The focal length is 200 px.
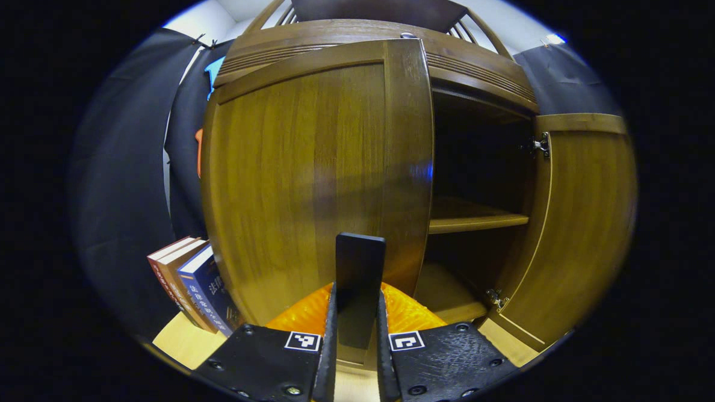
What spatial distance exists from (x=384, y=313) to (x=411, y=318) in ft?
0.052

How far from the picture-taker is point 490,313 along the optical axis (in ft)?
0.931

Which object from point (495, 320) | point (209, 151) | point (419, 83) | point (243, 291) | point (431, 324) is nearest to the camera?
point (431, 324)

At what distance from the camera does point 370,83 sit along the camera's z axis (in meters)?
0.121

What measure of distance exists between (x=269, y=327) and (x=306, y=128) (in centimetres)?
15.6

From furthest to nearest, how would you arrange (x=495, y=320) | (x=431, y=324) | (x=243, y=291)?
(x=495, y=320)
(x=243, y=291)
(x=431, y=324)

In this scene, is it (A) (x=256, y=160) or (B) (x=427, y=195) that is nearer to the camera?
(B) (x=427, y=195)

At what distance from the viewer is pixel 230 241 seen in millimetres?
192

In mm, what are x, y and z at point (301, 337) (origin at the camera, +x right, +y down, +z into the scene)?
(-25, 68, 61)

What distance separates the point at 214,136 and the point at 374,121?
0.613 feet

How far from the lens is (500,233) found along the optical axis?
0.336m

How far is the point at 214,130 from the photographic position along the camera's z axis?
0.167 meters

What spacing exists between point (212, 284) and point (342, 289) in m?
0.321

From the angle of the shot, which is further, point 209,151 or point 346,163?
point 209,151

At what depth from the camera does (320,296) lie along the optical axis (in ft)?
0.356

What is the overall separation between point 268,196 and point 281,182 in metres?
0.022

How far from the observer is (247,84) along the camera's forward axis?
0.475 feet

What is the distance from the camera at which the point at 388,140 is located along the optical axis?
0.423ft

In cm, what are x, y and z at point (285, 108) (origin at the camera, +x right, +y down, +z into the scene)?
(-6.3, -9.1, 14.2)

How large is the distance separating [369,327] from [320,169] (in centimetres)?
14.0

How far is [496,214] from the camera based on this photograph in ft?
0.894

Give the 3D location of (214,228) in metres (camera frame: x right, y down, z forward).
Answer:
(-0.180, 0.039, 0.192)

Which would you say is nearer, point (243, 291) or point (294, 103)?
point (294, 103)
